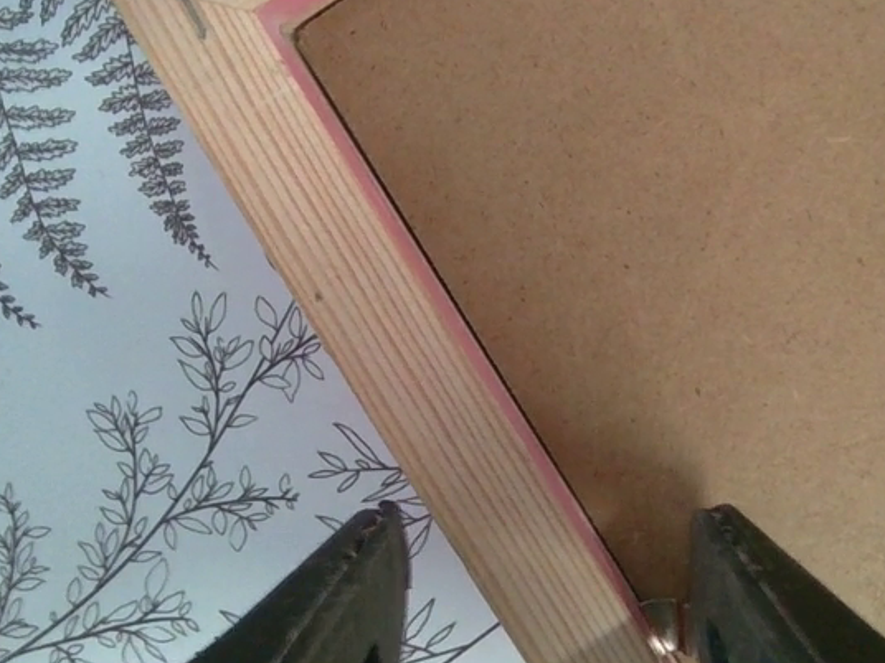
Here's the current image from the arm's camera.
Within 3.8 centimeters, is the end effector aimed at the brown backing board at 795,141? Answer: no
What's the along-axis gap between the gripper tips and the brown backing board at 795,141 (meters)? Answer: 0.031
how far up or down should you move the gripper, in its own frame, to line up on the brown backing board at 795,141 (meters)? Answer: 0.047 up
